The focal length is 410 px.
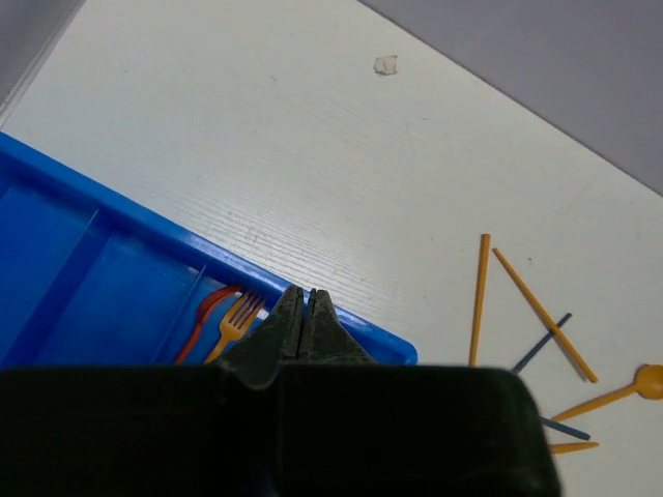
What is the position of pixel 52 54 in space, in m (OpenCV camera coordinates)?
(-0.228, -0.167, 0.338)

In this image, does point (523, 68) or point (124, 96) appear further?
point (523, 68)

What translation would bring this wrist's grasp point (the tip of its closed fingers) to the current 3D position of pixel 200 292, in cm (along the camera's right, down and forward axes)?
(-9.9, 1.7, 19.6)

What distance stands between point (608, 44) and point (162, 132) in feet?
1.354

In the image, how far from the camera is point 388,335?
0.306 metres

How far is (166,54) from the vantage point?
365mm

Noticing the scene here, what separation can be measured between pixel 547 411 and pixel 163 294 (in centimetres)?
41.3

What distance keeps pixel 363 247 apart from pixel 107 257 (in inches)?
8.87

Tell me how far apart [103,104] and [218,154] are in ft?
0.339

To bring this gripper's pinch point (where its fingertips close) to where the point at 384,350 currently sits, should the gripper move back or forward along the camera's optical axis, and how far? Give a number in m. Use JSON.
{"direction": "forward", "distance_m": 0.162}

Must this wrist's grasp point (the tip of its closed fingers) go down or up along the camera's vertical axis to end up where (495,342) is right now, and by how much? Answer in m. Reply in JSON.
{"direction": "down", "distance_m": 0.078}

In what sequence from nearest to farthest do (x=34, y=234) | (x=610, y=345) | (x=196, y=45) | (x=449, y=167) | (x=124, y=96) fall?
(x=34, y=234)
(x=124, y=96)
(x=196, y=45)
(x=449, y=167)
(x=610, y=345)

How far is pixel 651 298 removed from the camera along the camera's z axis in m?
0.497

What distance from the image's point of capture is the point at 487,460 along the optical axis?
1.18 inches

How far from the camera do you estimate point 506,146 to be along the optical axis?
460mm

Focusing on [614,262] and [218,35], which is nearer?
[218,35]

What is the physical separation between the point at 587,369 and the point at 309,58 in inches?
17.56

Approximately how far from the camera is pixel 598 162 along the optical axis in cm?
49.8

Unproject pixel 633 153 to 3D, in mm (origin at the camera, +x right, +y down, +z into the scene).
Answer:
(370, -118, 481)

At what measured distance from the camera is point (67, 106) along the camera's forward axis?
33.7 cm

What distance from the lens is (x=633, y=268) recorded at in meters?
0.495

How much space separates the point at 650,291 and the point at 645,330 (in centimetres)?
4.9

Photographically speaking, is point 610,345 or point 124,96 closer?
point 124,96

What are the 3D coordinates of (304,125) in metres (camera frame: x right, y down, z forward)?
(-0.019, -0.123, 0.394)

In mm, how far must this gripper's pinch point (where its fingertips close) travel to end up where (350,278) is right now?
243

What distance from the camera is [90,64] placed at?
345 millimetres

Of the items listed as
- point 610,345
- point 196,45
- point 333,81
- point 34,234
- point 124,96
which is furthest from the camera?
point 610,345
